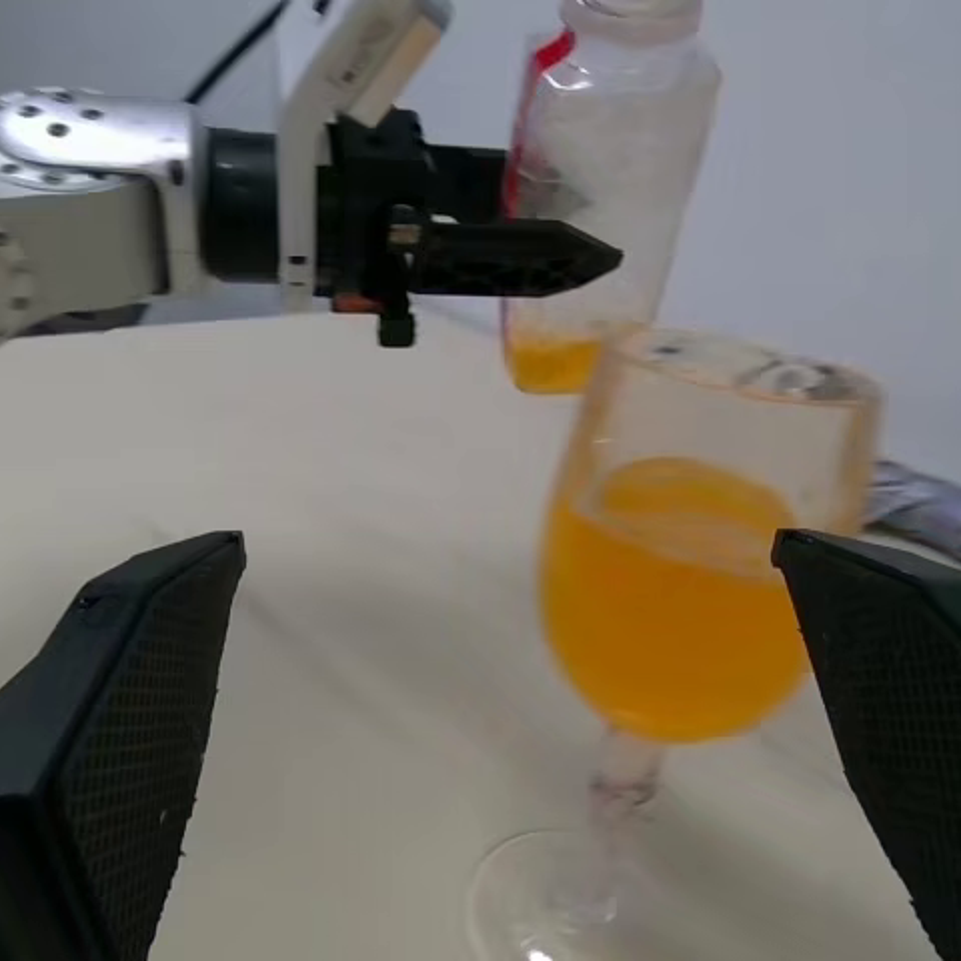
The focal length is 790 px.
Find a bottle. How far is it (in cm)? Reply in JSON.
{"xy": [621, 91], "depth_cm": 24.9}
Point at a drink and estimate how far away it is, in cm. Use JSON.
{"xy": [633, 639], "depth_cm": 17.8}
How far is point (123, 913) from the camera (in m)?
0.07
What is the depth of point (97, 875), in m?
0.06
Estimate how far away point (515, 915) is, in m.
0.24
